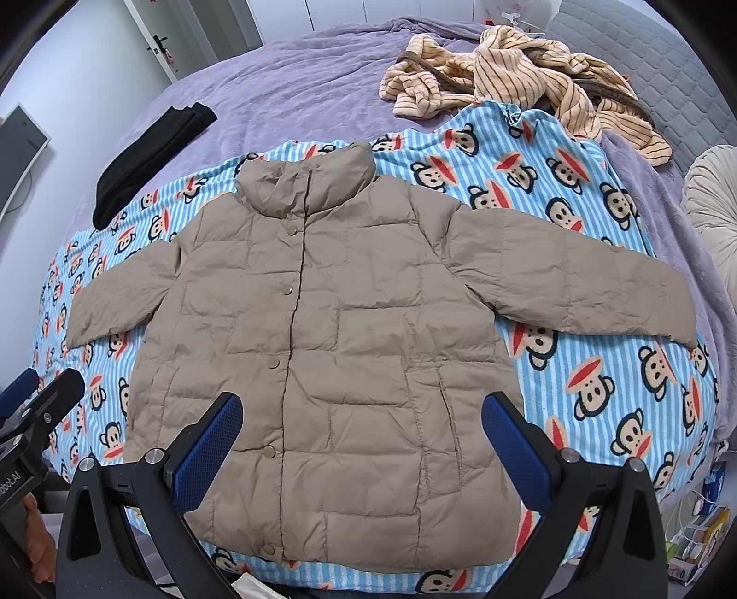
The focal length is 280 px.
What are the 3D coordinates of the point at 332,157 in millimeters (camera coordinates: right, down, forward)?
(-46, -254, 408)

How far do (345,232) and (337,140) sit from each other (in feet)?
0.83

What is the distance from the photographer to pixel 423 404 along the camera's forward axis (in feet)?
0.96

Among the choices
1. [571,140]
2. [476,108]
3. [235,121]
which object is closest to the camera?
[571,140]

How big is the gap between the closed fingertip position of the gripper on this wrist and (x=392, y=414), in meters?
0.18

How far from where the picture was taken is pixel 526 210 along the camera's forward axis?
361 mm

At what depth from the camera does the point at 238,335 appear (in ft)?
1.14

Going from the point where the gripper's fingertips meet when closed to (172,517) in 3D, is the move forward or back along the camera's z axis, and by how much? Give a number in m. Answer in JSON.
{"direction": "back", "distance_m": 0.084}

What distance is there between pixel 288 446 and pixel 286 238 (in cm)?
29.2

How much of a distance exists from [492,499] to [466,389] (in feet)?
0.45

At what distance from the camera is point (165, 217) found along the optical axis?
0.49 m

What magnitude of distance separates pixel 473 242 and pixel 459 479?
292mm

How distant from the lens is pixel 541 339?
311 millimetres

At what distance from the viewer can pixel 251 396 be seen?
11.82 inches

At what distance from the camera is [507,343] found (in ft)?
1.08

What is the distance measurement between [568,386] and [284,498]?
364 millimetres

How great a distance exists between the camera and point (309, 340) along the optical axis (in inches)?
13.33

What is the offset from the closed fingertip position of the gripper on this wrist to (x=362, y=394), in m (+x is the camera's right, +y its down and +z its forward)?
(0.000, 0.049, 0.169)

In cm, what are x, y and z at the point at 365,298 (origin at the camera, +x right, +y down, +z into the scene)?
(0.5, -2.0, 35.3)

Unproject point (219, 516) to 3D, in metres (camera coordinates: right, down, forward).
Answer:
(-0.173, 0.246, 0.247)

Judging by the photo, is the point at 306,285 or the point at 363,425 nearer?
the point at 363,425

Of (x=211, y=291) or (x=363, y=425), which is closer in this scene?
(x=363, y=425)

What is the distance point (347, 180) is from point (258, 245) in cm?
16.8

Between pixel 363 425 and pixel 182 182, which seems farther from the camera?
pixel 182 182

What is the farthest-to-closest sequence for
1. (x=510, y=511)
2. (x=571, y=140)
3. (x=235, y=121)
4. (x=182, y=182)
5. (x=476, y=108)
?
(x=235, y=121) → (x=182, y=182) → (x=476, y=108) → (x=571, y=140) → (x=510, y=511)

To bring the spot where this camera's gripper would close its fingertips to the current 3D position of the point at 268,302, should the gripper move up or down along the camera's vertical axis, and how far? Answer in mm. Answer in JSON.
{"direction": "up", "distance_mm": 52}

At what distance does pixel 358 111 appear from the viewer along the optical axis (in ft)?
1.77
